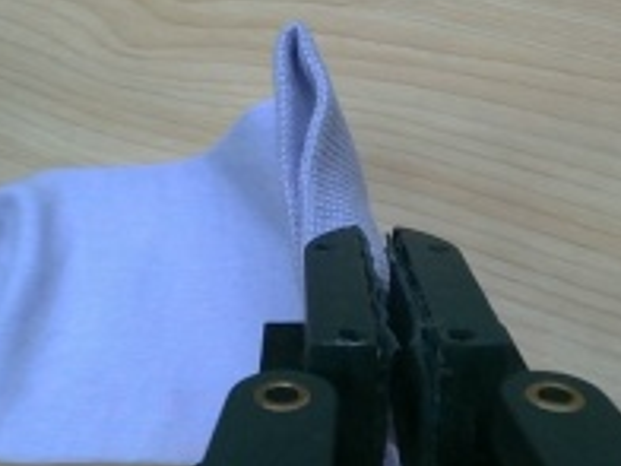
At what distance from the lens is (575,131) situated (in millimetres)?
177

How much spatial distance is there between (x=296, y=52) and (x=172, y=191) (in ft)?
0.224

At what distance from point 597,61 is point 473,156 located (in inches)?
1.84

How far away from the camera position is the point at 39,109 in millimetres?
218

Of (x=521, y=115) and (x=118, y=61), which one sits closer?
(x=521, y=115)

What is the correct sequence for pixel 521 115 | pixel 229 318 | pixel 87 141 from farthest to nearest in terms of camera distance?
pixel 87 141 > pixel 521 115 > pixel 229 318

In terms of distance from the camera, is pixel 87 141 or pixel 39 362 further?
pixel 87 141

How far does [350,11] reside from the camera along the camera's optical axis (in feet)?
0.715

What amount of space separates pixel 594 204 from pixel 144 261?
0.111 meters

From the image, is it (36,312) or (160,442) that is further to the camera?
(36,312)

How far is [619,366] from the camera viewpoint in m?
0.142

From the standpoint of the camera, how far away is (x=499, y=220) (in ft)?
0.545

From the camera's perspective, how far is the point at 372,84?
0.198 meters

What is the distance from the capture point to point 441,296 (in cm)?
8.6

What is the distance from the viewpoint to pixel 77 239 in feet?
0.592

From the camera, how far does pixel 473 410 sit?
0.243ft

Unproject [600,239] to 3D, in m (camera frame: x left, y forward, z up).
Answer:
(-0.067, 0.159, -0.001)

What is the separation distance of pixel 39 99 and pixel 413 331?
17.7 centimetres

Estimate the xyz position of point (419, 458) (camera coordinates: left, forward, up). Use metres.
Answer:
(-0.012, 0.077, -0.025)

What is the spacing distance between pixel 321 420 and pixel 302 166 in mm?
71

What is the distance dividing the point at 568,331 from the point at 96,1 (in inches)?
7.62

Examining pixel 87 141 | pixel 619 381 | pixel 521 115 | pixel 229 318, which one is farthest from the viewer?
pixel 87 141

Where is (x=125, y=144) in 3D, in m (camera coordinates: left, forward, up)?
(0.054, 0.203, 0.026)
